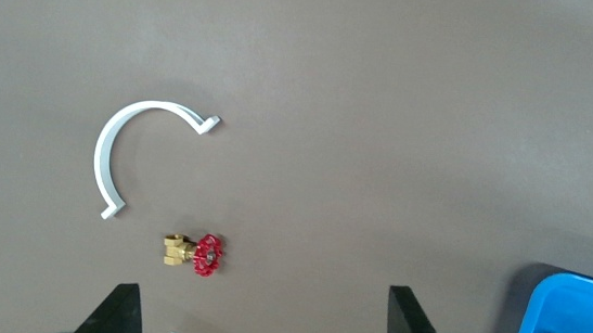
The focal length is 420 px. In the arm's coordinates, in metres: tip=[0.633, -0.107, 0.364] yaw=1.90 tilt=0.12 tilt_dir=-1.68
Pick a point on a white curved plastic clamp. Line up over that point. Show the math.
White curved plastic clamp: at (202, 126)
Spot straight below the gripper: (316, 188)
Error right in the image: about -0.138 m
Error up in the image: about 0.080 m
Image right, in the arm's axes = (cos(yaw), sin(yaw)) = (cos(1.90), sin(1.90)) = (-0.323, 0.946)
Image up, in the arm's axes = (-sin(yaw), cos(yaw)) = (-0.946, -0.323)
Move = error right * image right + error up * image up = -0.138 * (-0.323, 0.946) + 0.080 * (-0.946, -0.323) = (-0.031, -0.156) m
Goal = tip + move = (0.633, -0.107) + (-0.031, -0.156) = (0.602, -0.263) m
Distance to move = sqrt((-0.031)^2 + (-0.156)^2) = 0.159 m
Lined up already (within 0.02 m)? 0.159 >= 0.02, so no
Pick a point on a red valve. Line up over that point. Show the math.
Red valve: at (208, 248)
Spot straight below the gripper: (316, 188)
Error right in the image: about -0.130 m
Error up in the image: about -0.070 m
Image right, in the arm's axes = (cos(yaw), sin(yaw)) = (cos(1.90), sin(1.90)) = (-0.323, 0.946)
Image up, in the arm's axes = (-sin(yaw), cos(yaw)) = (-0.946, -0.323)
Move = error right * image right + error up * image up = -0.130 * (-0.323, 0.946) + (-0.070) * (-0.946, -0.323) = (0.108, -0.100) m
Goal = tip + move = (0.633, -0.107) + (0.108, -0.100) = (0.741, -0.207) m
Distance to move = sqrt(0.108^2 + (-0.100)^2) = 0.147 m
Lined up already (within 0.02 m)? 0.147 >= 0.02, so no
